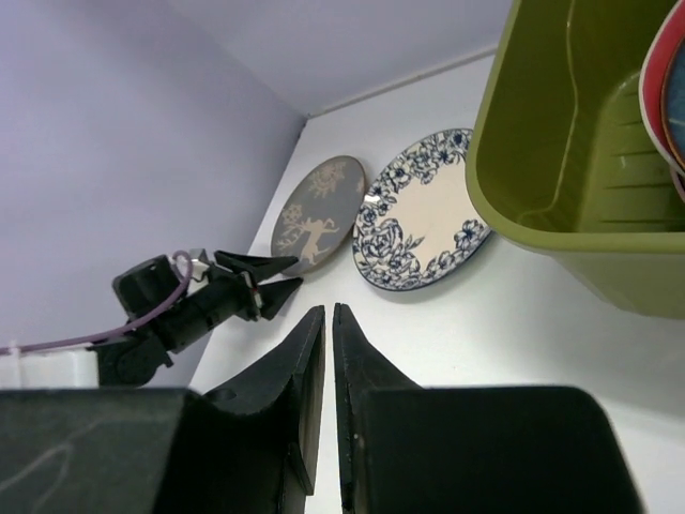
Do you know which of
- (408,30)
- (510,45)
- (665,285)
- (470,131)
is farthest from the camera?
(408,30)

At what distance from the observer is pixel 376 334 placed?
488 millimetres

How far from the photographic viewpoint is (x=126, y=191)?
732 millimetres

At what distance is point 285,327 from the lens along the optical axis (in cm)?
62.2

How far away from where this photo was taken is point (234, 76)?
0.845 meters

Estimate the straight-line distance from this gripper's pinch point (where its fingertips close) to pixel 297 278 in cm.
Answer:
49.9

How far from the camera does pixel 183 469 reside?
3.0 centimetres

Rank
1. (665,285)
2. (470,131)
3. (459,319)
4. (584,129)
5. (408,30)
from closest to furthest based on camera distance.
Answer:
(665,285) → (584,129) → (459,319) → (470,131) → (408,30)

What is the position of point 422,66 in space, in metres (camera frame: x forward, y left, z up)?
(0.668, -0.123, 0.307)

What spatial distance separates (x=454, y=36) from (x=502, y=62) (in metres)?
0.362

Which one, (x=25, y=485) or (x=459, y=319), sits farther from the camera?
(x=459, y=319)

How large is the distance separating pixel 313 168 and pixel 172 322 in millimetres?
396

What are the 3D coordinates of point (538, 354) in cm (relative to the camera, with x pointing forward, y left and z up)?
(34.8, -16.1, -7.8)

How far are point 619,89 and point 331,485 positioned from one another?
1.411ft

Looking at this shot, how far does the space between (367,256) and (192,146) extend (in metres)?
0.463

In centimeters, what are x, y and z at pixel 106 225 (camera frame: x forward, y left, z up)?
(71.6, 40.6, 5.9)

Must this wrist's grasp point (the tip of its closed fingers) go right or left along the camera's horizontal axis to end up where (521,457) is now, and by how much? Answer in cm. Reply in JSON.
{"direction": "right", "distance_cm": 1.8}

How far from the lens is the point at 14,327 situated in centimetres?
64.3

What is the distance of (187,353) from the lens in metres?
0.811

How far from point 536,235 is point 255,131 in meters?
0.773

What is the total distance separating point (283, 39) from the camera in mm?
735

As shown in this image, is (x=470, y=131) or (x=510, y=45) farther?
(x=470, y=131)

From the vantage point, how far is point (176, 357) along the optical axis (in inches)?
31.39

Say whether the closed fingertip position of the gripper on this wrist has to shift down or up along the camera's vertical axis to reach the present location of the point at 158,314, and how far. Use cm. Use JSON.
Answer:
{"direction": "down", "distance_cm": 4.4}

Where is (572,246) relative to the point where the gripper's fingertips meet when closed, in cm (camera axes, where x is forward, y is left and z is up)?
(4.7, -11.1, 2.5)

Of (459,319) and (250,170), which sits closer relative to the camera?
(459,319)

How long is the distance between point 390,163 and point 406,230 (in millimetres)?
111
